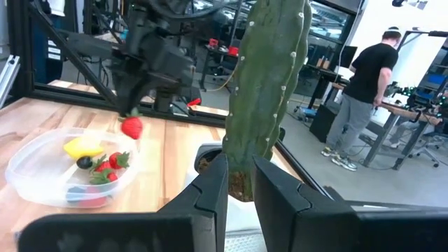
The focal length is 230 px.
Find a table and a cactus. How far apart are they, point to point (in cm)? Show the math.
Table: pixel (404, 111), depth ≈ 272.5 cm
Cactus: pixel (269, 77), depth ≈ 19.9 cm
Difference across the image ≈ 214.5 cm
Depth difference = 272.5 − 19.9 = 252.6 cm
Total distance = √(difference across the image² + depth difference²) = √(214.5² + 252.6²) = 331.4 cm
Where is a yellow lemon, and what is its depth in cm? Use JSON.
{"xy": [82, 146], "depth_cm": 41.4}
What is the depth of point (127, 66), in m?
0.317
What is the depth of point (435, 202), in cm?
259.7
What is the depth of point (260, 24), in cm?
18.6
